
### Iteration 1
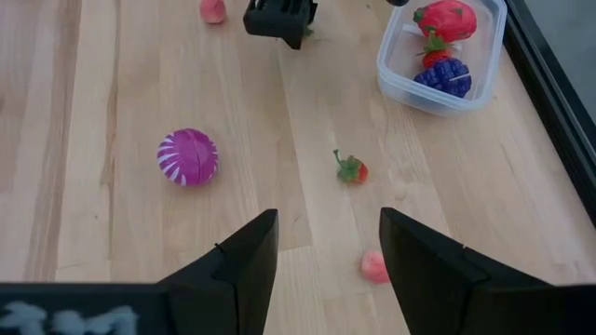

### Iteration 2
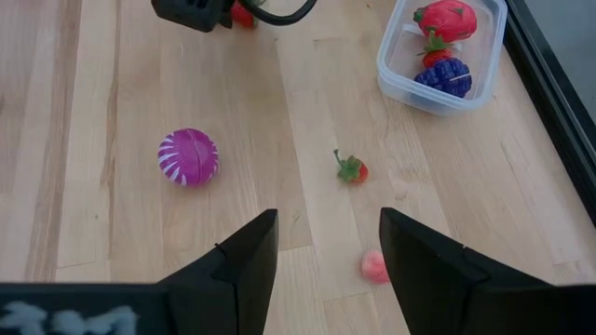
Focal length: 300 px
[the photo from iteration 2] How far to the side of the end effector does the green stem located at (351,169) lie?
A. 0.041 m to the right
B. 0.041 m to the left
A
